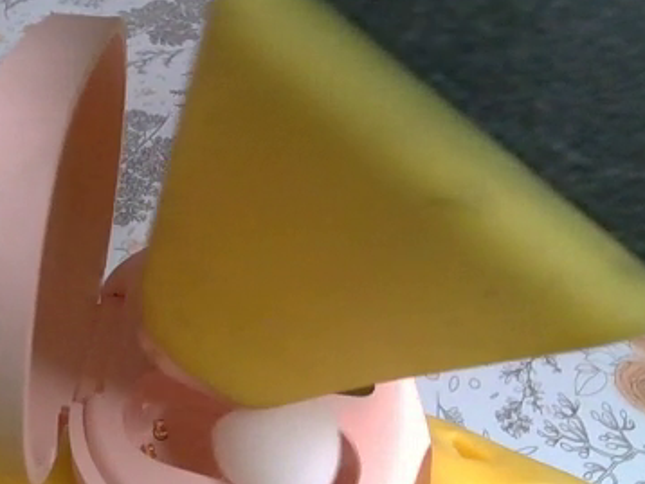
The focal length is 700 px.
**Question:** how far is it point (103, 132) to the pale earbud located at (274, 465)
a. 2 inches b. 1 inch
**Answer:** a

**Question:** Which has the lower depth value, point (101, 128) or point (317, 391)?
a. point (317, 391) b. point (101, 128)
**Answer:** a

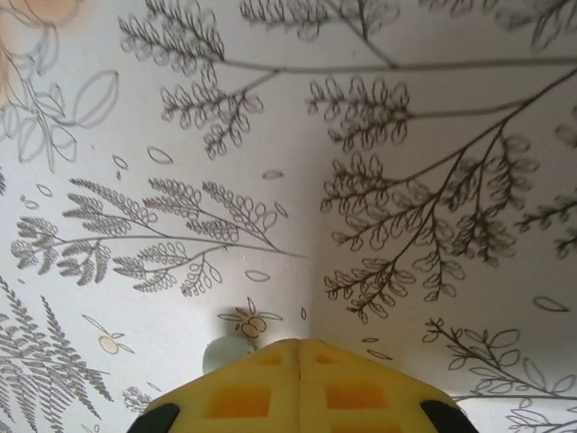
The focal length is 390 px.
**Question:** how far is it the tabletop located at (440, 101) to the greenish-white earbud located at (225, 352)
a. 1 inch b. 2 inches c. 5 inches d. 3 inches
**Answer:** d

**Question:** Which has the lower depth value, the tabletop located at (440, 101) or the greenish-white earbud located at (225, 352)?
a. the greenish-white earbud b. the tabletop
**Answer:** b

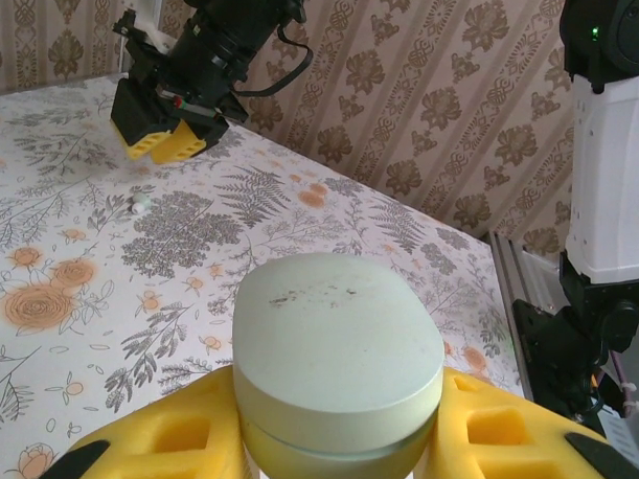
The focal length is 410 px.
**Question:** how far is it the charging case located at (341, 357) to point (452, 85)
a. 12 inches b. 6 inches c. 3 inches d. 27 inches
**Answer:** d

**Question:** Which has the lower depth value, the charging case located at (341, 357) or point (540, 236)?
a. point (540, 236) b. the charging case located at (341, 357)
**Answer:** b

